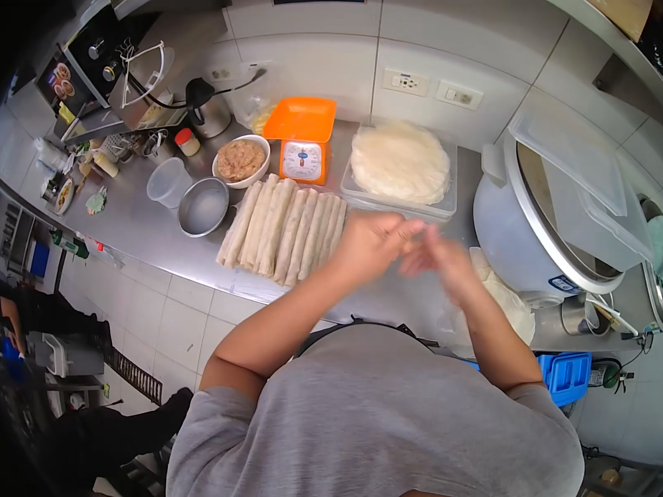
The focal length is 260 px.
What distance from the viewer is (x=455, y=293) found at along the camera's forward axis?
308 mm

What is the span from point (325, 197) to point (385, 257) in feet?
1.168

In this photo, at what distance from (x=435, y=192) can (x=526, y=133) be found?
329 mm

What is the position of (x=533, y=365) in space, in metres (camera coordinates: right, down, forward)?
(0.308, 0.184, 0.269)

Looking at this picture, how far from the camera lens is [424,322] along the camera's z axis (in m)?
0.591

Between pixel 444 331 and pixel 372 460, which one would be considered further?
pixel 444 331

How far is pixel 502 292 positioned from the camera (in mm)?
504

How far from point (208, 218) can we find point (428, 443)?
0.678 meters

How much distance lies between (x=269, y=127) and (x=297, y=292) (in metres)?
0.428

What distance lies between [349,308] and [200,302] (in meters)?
1.218

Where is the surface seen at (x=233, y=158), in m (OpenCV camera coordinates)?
(-0.274, -0.246, 0.630)

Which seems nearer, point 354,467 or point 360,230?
point 354,467

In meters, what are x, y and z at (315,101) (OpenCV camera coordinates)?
(-0.047, -0.356, 0.546)

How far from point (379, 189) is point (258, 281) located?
0.376 metres

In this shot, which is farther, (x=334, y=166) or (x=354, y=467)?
(x=334, y=166)

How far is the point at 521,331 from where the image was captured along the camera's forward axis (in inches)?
19.47

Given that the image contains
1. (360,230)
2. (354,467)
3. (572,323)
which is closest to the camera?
(354,467)

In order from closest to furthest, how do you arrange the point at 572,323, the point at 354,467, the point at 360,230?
1. the point at 354,467
2. the point at 360,230
3. the point at 572,323

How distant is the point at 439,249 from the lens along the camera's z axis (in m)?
0.304

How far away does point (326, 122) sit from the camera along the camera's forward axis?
0.537 meters

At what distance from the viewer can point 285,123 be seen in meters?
0.559

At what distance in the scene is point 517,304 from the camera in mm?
475

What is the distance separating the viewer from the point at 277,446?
14.9 centimetres
